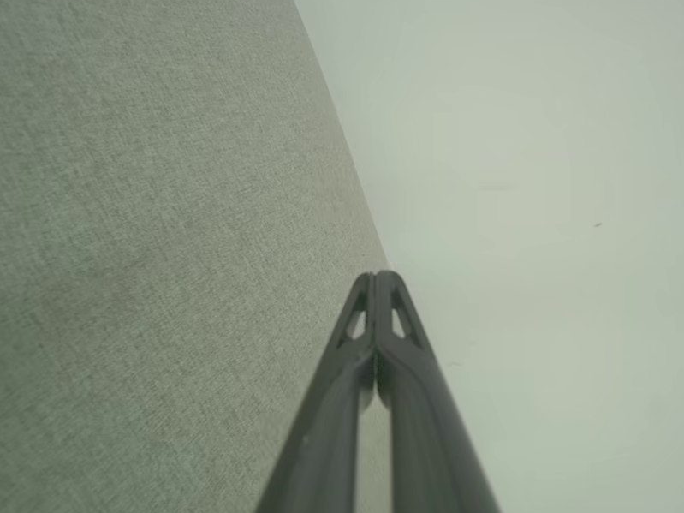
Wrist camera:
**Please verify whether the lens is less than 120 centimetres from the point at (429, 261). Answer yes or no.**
Yes.

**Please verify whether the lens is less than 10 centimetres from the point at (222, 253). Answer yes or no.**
No.

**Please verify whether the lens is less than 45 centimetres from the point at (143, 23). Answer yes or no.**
Yes.

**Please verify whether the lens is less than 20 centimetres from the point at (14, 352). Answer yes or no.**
Yes.

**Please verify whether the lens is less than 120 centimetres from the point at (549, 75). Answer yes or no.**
Yes.

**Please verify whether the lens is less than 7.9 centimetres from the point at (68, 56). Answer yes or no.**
No.

